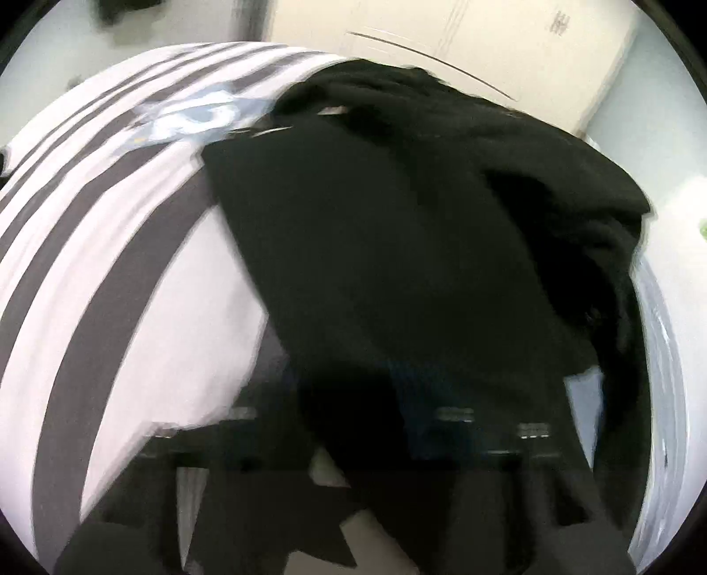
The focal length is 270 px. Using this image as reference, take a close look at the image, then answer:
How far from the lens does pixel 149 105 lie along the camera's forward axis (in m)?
0.200

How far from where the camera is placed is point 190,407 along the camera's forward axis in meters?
0.090

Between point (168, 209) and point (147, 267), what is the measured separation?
0.042m

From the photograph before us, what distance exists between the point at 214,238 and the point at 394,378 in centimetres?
11.2

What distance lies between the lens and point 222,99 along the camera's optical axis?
0.727 ft

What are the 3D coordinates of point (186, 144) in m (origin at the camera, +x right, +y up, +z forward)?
(-0.129, 0.115, 0.170)

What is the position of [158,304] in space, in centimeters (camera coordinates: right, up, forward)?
(-8.9, -0.8, 10.6)

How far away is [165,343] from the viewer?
0.100m

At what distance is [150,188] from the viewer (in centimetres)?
13.8

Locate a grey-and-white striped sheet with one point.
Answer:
(111,266)

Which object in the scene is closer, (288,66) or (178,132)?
(178,132)

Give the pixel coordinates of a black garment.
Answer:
(398,243)

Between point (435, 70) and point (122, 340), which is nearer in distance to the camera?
point (122, 340)

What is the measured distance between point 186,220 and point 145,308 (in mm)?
56

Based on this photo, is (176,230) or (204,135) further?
(204,135)

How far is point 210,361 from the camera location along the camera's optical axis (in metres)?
0.102

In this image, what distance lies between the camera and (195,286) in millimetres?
115

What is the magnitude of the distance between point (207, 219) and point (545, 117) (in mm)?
1527

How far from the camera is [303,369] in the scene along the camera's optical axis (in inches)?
4.10
